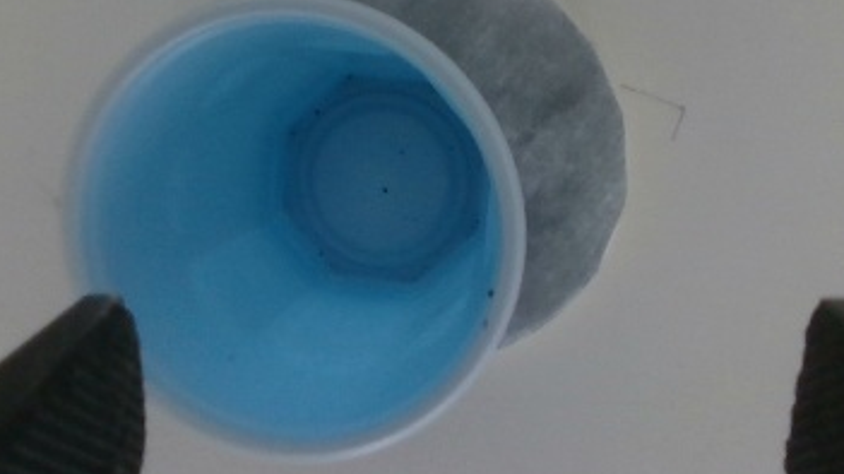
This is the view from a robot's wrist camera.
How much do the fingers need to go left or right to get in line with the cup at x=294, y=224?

1.3 inches to the left, roughly.

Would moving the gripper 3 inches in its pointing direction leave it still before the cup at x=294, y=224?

Yep.

